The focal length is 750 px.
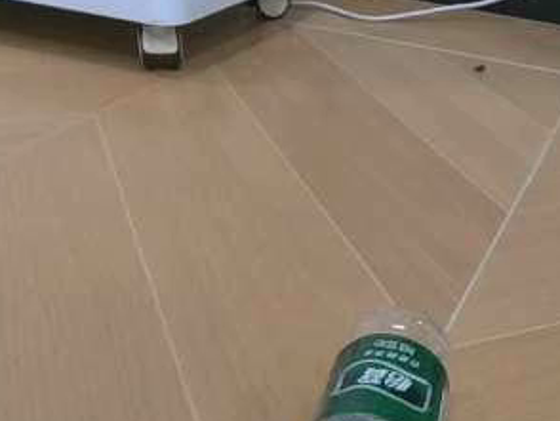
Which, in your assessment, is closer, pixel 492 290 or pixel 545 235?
pixel 492 290

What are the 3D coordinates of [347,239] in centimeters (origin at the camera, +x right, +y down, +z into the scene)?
(5.1, 2.2, 55.5)

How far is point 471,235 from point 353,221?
92mm

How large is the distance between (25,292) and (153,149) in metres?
0.227

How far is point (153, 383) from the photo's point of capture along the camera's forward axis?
416 mm

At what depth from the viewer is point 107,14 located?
837 millimetres

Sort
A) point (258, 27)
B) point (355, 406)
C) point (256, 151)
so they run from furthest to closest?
point (258, 27) → point (256, 151) → point (355, 406)

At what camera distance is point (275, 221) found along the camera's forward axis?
0.579 meters

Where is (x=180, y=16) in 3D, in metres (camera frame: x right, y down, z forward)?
(-0.098, -0.196, 0.814)

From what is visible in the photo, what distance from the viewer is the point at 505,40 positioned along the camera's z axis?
1.024 meters

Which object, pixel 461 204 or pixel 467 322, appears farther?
pixel 461 204

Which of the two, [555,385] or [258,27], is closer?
[555,385]

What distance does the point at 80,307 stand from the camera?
480 mm

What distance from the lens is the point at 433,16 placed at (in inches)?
44.12

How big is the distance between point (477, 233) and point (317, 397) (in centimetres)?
22.2

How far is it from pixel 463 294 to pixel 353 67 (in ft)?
1.557

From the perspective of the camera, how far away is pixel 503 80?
34.63 inches

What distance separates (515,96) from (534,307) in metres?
0.420

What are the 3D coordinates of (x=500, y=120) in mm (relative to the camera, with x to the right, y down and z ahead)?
(229, -93, 768)

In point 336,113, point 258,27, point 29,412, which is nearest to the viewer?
point 29,412

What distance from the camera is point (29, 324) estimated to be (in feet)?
1.523

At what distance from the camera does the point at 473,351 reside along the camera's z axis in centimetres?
43.6

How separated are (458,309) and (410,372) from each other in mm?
149
